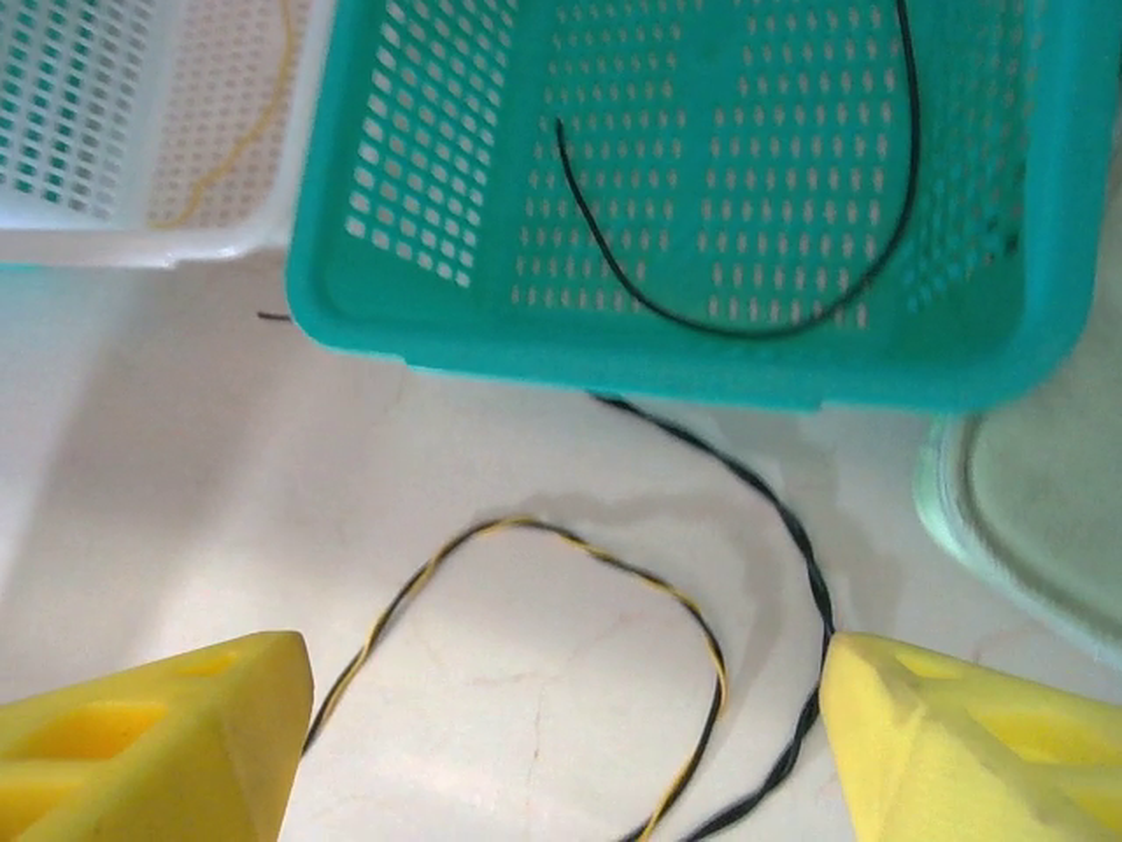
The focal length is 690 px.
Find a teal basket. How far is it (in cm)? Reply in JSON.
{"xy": [738, 132], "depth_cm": 31.8}
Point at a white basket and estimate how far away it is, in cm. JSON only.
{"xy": [158, 114], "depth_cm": 44.8}
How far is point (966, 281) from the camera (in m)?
0.227
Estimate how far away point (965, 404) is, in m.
0.184
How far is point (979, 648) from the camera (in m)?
0.262
